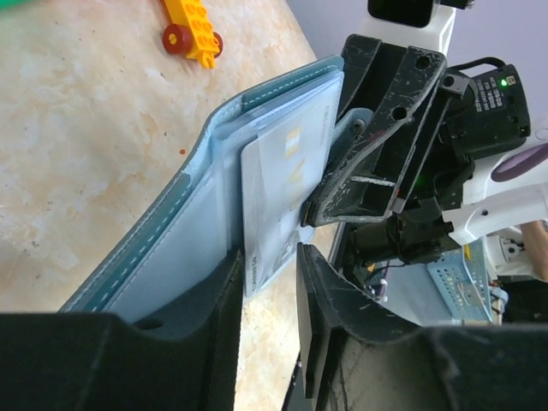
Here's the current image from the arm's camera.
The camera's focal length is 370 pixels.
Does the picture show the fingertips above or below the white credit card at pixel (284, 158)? Below
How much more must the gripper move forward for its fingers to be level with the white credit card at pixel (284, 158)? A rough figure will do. Approximately 2 cm
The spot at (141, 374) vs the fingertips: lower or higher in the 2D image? Lower
